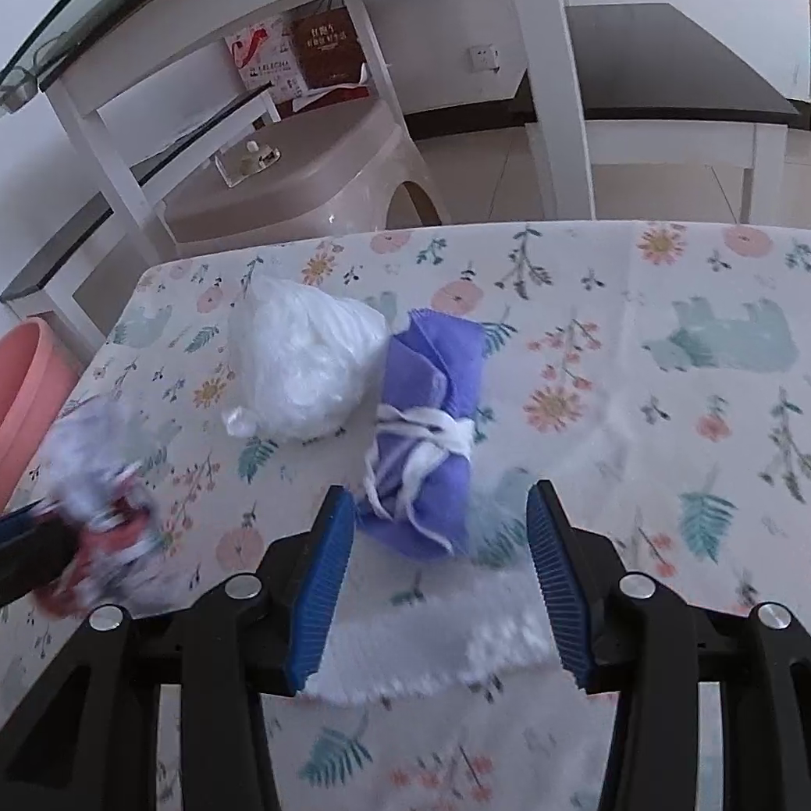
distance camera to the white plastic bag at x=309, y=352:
6.5 inches.
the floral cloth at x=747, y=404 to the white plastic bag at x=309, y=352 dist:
6.2 inches.
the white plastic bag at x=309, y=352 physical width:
2.2 inches.
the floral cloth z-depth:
5.8 inches.
